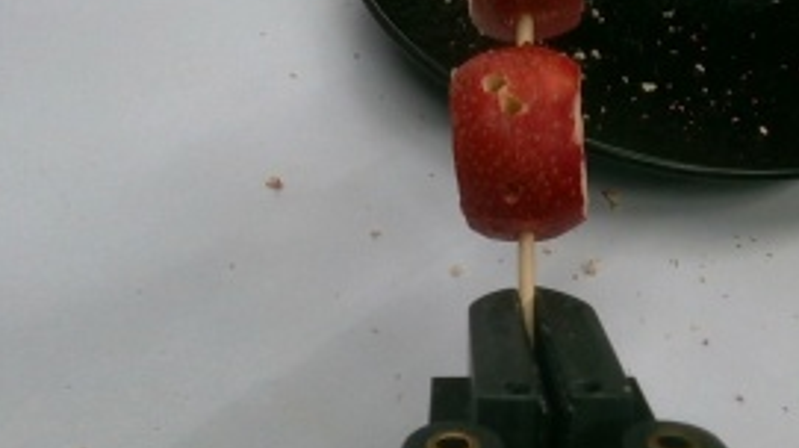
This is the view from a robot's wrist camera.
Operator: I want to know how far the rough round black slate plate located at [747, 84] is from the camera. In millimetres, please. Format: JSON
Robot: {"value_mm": 219}
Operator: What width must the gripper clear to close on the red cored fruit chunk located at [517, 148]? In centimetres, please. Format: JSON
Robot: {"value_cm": 1.8}
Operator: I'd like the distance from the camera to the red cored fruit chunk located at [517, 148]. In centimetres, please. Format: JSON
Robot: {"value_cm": 8.8}
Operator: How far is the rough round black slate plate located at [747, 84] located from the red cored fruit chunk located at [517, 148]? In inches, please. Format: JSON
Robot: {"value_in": 6.6}
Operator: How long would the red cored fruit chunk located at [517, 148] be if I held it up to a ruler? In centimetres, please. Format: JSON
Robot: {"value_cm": 2.5}
